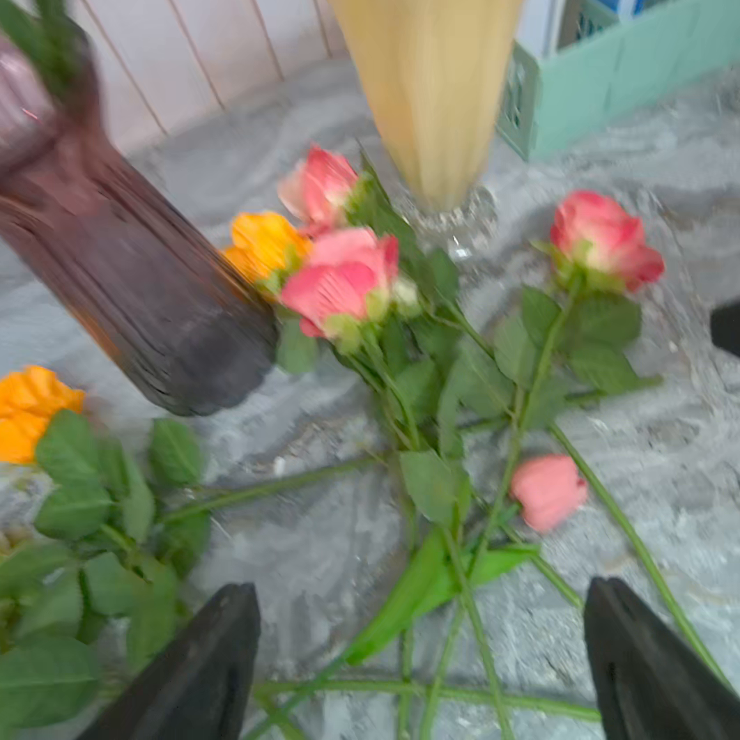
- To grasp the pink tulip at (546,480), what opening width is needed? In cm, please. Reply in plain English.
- The breadth of the pink tulip at (546,480) is about 3.8cm.
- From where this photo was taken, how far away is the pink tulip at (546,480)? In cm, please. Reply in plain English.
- Relative to the camera, the pink tulip at (546,480) sits at a depth of 26.6cm.
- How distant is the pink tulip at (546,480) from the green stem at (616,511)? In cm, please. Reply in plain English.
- A straight line from the green stem at (616,511) to the pink tulip at (546,480) would be 4.9cm long.
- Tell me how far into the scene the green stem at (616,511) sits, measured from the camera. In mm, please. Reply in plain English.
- In this image, the depth of the green stem at (616,511) is roughly 276mm.
